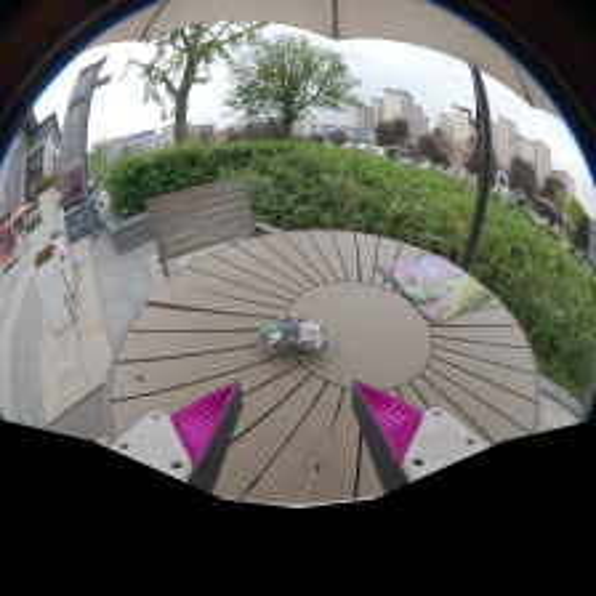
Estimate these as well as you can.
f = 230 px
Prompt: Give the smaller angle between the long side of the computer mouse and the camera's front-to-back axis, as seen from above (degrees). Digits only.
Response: 89

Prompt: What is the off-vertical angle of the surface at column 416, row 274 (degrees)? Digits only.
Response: 90

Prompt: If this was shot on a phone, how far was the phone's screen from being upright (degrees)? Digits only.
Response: 37

